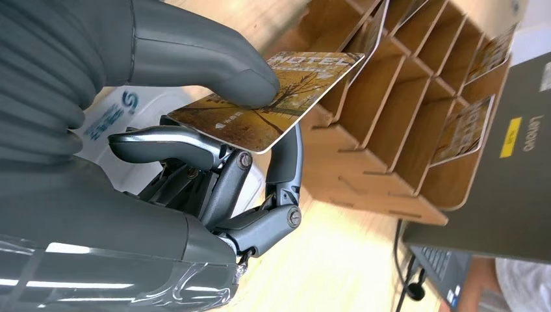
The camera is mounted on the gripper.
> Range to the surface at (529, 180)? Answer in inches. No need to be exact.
It's about 12 inches away.
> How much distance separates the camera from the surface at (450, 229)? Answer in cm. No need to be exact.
Somewhere near 34 centimeters.
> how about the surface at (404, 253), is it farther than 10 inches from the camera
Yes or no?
Yes.
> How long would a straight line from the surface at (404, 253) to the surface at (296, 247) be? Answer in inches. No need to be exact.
Around 9 inches, point to point.
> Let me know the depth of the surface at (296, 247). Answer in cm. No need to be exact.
Somewhere near 28 centimeters.
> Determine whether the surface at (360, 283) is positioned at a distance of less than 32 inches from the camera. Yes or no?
Yes.
